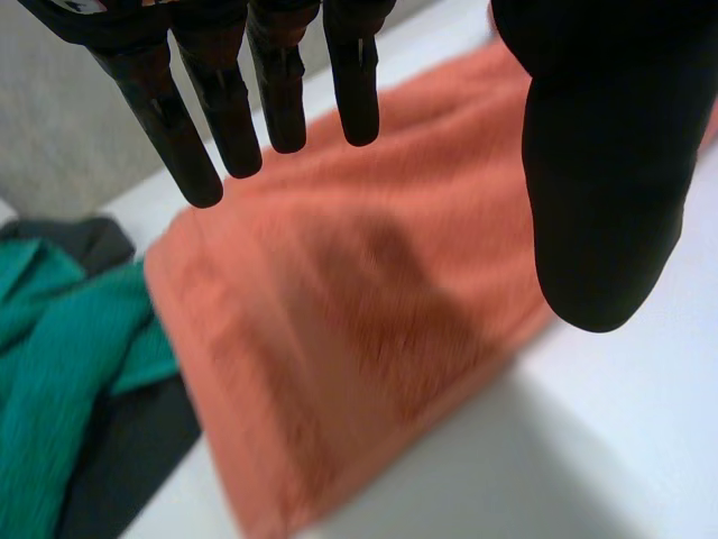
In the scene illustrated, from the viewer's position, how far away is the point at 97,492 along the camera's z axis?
201mm

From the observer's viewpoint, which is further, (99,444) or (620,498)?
(99,444)

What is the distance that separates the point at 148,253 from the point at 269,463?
0.182 m

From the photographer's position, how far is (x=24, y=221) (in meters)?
0.493

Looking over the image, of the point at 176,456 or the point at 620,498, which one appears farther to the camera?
the point at 176,456

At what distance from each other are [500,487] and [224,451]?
121 millimetres

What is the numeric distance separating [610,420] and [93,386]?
0.242 m

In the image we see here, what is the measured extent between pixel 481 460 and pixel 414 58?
20.31 inches

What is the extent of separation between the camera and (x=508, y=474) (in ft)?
0.563

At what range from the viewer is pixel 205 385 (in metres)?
0.224

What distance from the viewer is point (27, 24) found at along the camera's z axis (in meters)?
0.569

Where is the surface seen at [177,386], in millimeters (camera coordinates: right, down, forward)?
(-97, 61, 235)

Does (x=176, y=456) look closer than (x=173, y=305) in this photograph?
Yes

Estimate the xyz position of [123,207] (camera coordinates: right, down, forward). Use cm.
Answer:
(-34.4, -9.6, 63.7)

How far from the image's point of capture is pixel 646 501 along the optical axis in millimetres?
155

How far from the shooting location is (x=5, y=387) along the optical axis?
0.226 metres

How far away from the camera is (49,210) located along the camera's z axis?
678 mm

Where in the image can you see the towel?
(370, 316)
